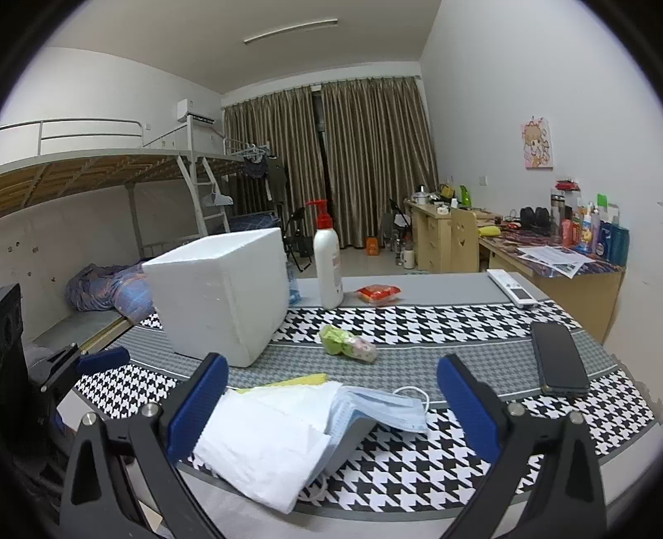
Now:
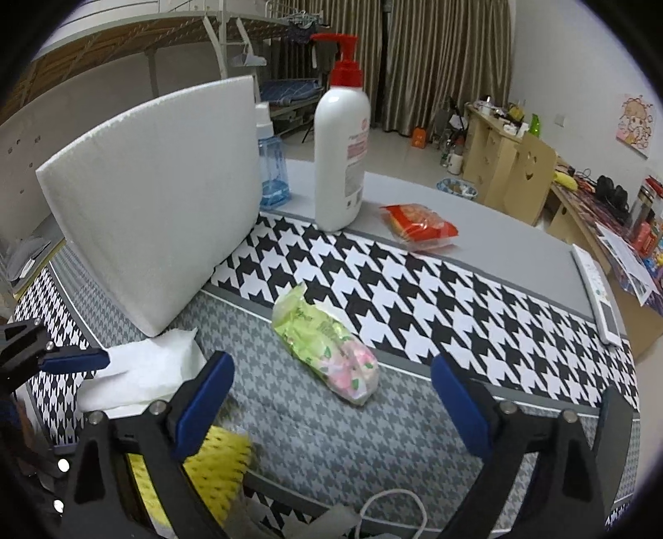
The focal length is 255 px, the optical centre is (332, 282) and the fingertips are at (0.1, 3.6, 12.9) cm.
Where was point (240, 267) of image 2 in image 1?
[288, 332]
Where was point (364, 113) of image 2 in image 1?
[336, 240]
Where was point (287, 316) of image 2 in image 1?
[327, 331]
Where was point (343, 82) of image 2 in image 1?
[324, 226]
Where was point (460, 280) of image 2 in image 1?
[407, 311]
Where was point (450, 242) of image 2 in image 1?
[397, 296]
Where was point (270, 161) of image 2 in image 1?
[288, 276]
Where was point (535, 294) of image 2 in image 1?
[458, 304]
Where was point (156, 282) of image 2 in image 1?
[254, 334]
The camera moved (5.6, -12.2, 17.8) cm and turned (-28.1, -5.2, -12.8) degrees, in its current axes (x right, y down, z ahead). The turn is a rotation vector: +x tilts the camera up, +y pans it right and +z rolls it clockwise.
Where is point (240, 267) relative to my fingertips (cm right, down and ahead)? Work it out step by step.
Match in image 1: (288, 332)
Lens distortion: small
With the camera's turn undone = (288, 332) rotated by (28.1, 5.2, 12.8) degrees = (315, 196)
Shift in x = 315 - 240 = 75 px
Pixels from centre = 315 - 332 = -17 px
Depth = (focal length · move right - pixels from centre · move ahead) / shift = (255 · 5.6 - (-17) · 17.8) / 75 = (1428 - (-302.6)) / 75 = 1730.6 / 75 = 23.1 cm
Right of the camera ≈ -8.7 cm
Down from the camera ≈ -1.4 cm
From the fingertips = (right, down, depth) - fingertips = (-8.7, -1.4, 23.1) - (0.1, 3.6, 12.9) = (-8.8, -5.0, 10.2) cm
Between the fingers? no
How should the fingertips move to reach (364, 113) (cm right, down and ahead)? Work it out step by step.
Match in image 1: (336, 240)
Lens distortion: too large to triangulate
Depth by eye ≈ 18.0 cm
Right of the camera ≈ 2.8 cm
Down from the camera ≈ -14.3 cm
From the fingertips = (right, down, depth) - fingertips = (2.8, -14.3, 18.0) - (0.1, 3.6, 12.9) = (2.7, -17.9, 5.1) cm
Between the fingers? no
